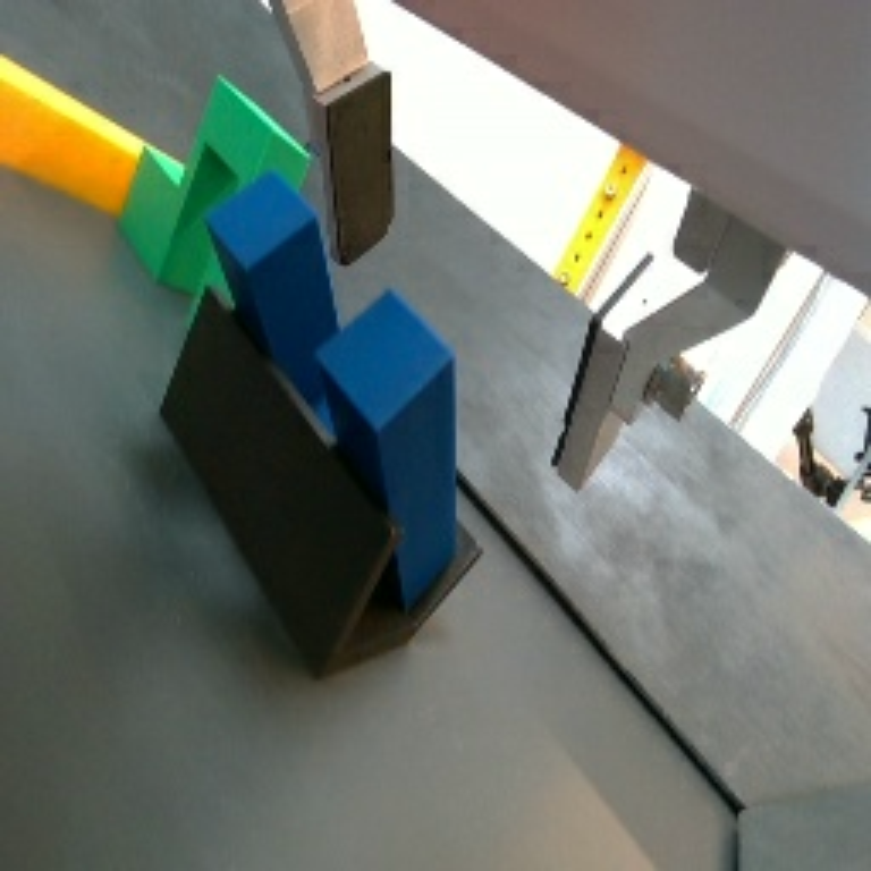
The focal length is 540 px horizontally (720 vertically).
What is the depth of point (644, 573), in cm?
37.6
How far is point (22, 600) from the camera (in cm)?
13.3
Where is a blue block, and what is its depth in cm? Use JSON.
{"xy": [392, 382], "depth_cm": 15.2}
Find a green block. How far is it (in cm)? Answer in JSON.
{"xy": [168, 205], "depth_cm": 32.6}
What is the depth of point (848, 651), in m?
0.351
